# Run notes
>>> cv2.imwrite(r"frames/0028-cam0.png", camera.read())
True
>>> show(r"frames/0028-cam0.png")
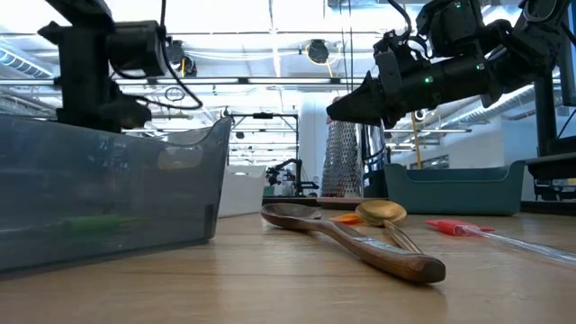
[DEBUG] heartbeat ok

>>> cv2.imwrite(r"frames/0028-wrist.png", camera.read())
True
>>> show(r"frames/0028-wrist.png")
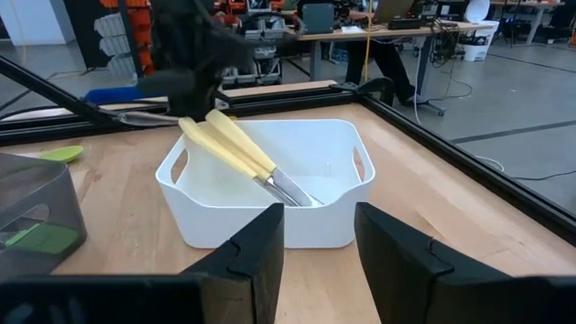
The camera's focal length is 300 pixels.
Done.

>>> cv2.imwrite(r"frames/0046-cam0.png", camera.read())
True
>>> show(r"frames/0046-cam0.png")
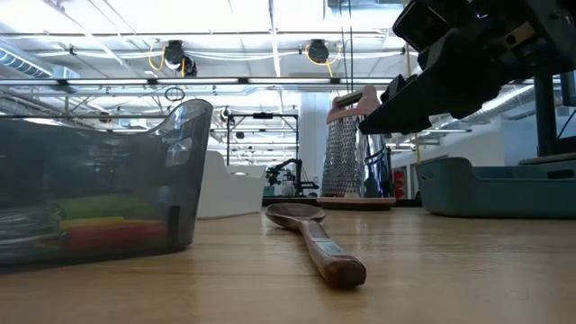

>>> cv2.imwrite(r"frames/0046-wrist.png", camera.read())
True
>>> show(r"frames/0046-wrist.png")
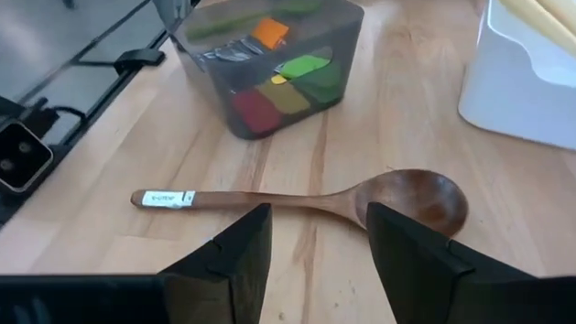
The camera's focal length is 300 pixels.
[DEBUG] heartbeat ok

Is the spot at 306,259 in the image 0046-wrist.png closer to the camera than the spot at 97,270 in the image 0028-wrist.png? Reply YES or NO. YES.
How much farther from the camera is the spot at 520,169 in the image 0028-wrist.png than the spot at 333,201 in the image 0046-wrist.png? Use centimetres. 169.0 cm.
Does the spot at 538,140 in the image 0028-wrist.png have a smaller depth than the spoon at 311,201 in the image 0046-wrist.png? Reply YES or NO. NO.
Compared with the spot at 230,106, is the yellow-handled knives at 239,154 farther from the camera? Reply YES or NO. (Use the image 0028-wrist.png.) NO.
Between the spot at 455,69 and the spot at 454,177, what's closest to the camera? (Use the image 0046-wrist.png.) The spot at 454,177.
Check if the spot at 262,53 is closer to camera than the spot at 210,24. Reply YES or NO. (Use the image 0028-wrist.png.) NO.
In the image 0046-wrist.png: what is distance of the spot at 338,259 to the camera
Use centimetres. 18.8 cm.
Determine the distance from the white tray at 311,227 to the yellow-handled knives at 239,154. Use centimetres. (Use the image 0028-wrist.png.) 11.6 cm.
